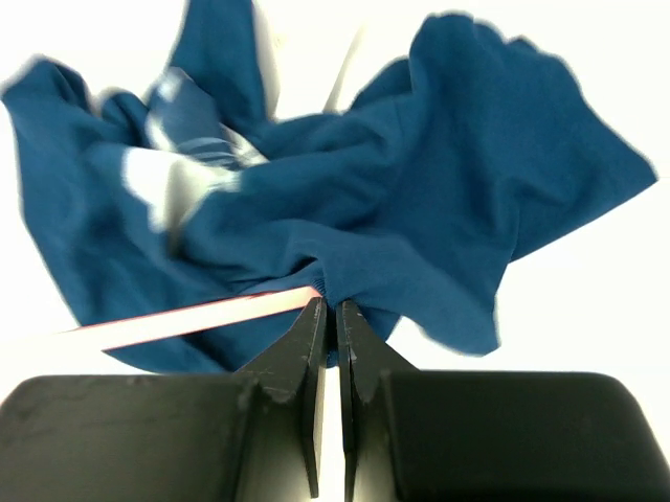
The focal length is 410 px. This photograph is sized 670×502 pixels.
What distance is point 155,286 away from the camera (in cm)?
26.1

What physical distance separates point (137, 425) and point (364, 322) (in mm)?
86

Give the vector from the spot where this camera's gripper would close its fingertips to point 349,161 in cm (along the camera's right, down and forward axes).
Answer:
(0.9, -6.6, 6.2)

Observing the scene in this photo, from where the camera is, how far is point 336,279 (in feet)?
0.539

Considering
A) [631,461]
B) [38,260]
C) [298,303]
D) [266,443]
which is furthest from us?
[38,260]

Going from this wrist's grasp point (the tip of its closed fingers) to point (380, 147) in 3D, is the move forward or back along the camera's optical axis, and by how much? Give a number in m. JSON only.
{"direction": "forward", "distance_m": 0.063}

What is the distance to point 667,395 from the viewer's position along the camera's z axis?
0.857ft

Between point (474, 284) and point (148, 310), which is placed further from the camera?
point (148, 310)

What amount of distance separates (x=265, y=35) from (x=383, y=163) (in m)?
0.164

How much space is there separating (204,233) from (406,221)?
0.112 metres

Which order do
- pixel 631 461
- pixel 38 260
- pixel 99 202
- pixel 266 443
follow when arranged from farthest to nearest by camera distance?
pixel 38 260
pixel 99 202
pixel 266 443
pixel 631 461

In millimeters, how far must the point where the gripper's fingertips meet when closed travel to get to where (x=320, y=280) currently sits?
21

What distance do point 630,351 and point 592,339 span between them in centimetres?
2.4

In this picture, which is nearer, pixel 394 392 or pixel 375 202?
pixel 394 392

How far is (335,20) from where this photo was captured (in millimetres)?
275

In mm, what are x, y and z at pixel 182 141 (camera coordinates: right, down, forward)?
(-93, -67, 257)

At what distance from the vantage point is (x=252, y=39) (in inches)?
10.70

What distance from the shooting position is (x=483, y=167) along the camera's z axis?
0.220m

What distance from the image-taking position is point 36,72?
29.8cm

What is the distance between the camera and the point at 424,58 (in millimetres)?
211

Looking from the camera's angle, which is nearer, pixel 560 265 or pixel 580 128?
pixel 580 128

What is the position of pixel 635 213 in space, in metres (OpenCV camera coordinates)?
(0.193, -0.023, 0.259)

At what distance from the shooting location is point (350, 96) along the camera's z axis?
28.8 cm

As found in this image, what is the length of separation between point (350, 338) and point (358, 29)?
0.241 m

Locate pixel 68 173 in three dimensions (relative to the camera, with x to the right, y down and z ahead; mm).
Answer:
(-164, -48, 255)

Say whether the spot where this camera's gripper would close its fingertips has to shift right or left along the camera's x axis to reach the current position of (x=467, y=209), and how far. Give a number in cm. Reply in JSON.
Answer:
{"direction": "right", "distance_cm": 7.5}

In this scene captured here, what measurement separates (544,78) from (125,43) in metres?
0.310
